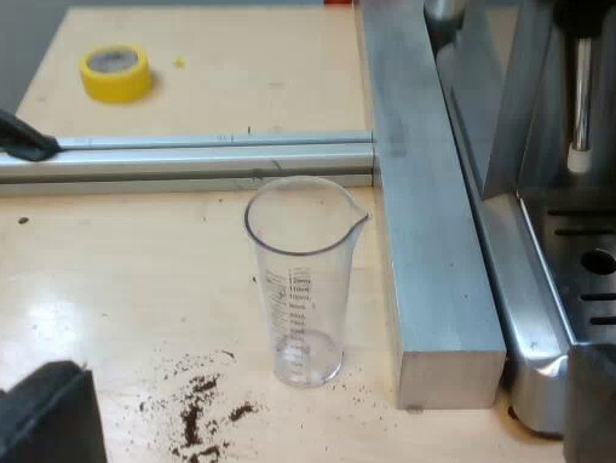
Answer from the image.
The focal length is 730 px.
Roughly how far is the steam wand at (x=580, y=92) from the espresso machine at (x=500, y=92) in the actual scene, in cm?
4.2
If I'm looking through this camera, how far away is the yellow tape roll at (x=115, y=72), in cm?
60.4
At what distance from the camera does pixel (x=67, y=235) appear, in cm?
49.5
quick q: the steam wand at (x=580, y=92) under 28 cm from the cam?
No.
Does pixel (x=257, y=370) lie farther from the camera than pixel (x=524, y=344)?
Yes.
